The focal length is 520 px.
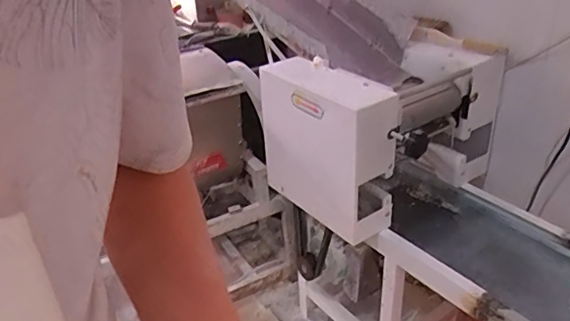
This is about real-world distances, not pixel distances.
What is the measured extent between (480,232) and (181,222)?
118.9 centimetres

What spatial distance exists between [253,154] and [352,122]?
0.707m

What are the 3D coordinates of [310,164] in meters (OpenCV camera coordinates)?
(0.060, 0.011, 1.250)

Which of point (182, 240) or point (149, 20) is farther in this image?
point (182, 240)

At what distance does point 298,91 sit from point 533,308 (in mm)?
712

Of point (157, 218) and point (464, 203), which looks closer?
point (157, 218)

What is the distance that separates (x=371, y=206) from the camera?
1.272m

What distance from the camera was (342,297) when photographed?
5.516ft

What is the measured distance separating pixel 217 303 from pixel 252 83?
1.373 metres

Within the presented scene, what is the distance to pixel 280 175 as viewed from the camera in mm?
1398

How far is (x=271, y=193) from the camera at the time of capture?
5.695 ft

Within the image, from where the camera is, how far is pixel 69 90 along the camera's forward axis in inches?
9.70

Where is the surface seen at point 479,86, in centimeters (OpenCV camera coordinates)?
(47.1, -18.0, 125.3)

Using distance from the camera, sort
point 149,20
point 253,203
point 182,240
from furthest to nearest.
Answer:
point 253,203 > point 182,240 > point 149,20

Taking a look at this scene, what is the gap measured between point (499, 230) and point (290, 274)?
0.801m

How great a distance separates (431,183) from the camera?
1.532 metres

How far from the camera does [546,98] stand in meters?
1.225

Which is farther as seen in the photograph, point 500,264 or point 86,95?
point 500,264

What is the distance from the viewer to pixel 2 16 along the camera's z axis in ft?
0.677

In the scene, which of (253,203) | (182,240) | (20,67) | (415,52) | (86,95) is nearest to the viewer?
(20,67)

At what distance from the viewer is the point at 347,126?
1092mm

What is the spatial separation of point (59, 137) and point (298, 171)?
107.3 centimetres

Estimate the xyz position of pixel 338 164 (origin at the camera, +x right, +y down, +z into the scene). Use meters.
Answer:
(0.120, 0.008, 1.158)
